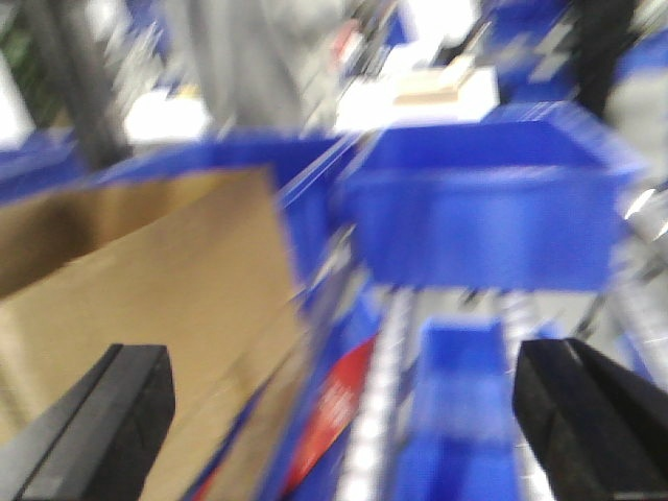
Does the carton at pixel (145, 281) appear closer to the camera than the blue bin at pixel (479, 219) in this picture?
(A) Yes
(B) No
A
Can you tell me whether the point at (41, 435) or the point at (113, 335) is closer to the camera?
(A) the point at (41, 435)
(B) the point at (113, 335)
A
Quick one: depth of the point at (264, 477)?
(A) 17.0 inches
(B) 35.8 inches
A
